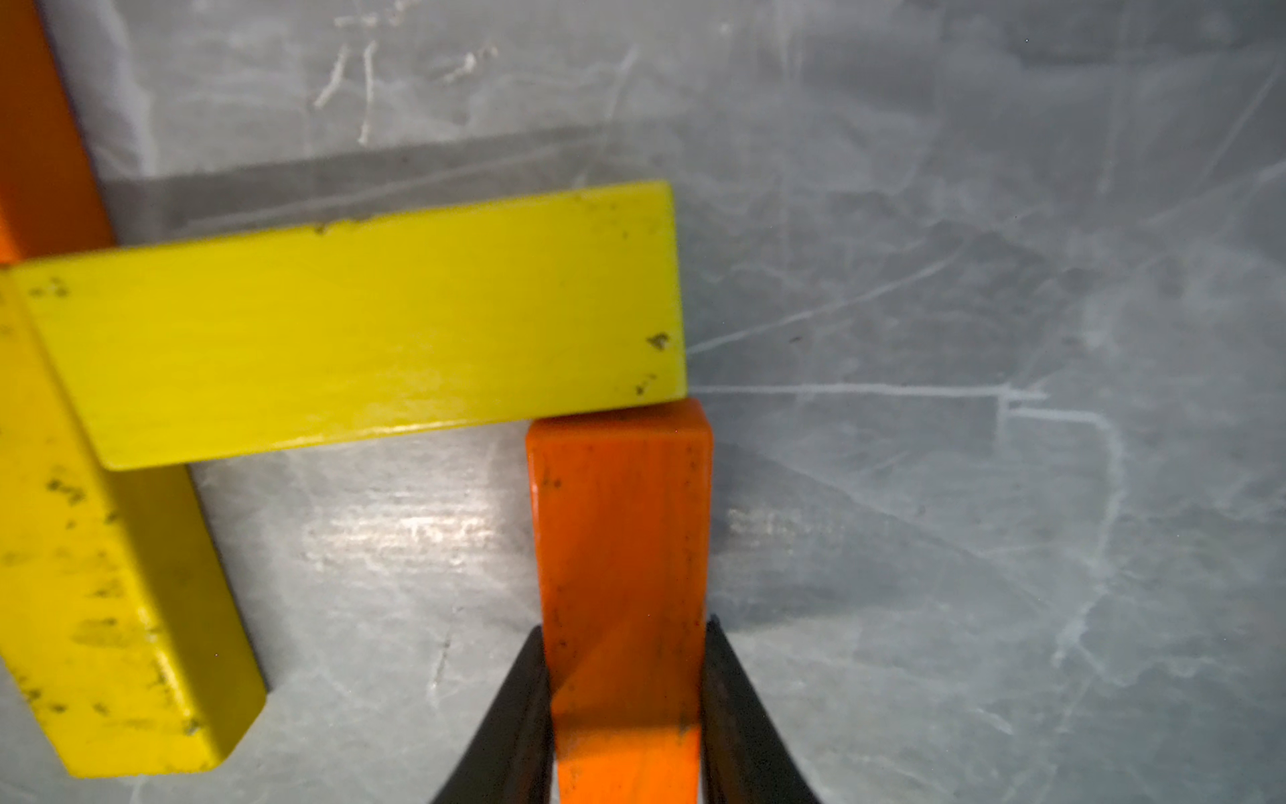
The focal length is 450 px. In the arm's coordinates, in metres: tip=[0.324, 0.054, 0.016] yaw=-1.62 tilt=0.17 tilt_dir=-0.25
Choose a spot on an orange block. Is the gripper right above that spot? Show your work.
Orange block: pixel (618, 467)
Spot straight below the gripper: (632, 650)
Gap right in the image ≈ -0.002 m
Gap up in the image ≈ 0.046 m
Image right, in the arm's axes = (cos(yaw), sin(yaw)) = (cos(-1.62), sin(-1.62)) = (-0.049, -0.999)
Image up, in the arm's axes = (-sin(yaw), cos(yaw)) = (0.999, -0.049)
Move = gap right * image right + gap up * image up = -0.002 * (-0.049, -0.999) + 0.046 * (0.999, -0.049) = (0.046, 0.000) m
Goal = tip + move = (0.324, 0.054) + (0.046, 0.000) = (0.370, 0.054) m
Distance to move = sqrt(0.046^2 + 0.000^2) = 0.046 m
Lined up (within 0.02 m)? 0.046 >= 0.02, so no
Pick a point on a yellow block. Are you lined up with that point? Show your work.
Yellow block: pixel (502, 311)
Spot straight below the gripper: (632, 650)
Gap right in the image ≈ -0.019 m
Gap up in the image ≈ 0.068 m
Image right, in the arm's axes = (cos(yaw), sin(yaw)) = (cos(-1.62), sin(-1.62)) = (-0.049, -0.999)
Image up, in the arm's axes = (-sin(yaw), cos(yaw)) = (0.999, -0.049)
Move = gap right * image right + gap up * image up = -0.019 * (-0.049, -0.999) + 0.068 * (0.999, -0.049) = (0.069, 0.016) m
Goal = tip + move = (0.324, 0.054) + (0.069, 0.016) = (0.393, 0.070) m
Distance to move = sqrt(0.069^2 + 0.016^2) = 0.071 m
Lined up (within 0.02 m)? 0.071 >= 0.02, so no
